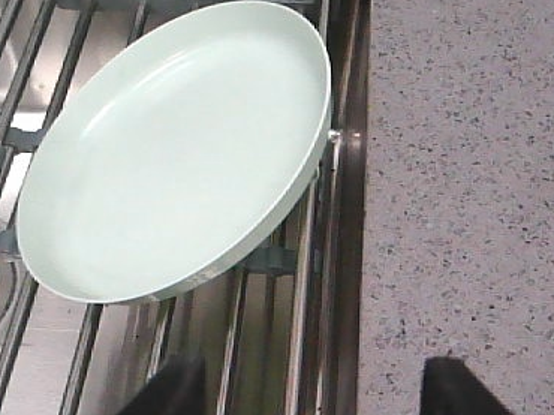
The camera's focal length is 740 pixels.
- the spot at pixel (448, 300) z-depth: 11 inches
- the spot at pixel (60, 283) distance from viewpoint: 14 inches
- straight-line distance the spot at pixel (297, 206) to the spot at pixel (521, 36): 6 inches
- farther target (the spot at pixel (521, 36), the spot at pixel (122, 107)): The spot at pixel (122, 107)
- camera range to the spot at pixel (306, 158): 13 inches
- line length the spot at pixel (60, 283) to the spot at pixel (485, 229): 8 inches
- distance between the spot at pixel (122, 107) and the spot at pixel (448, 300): 9 inches
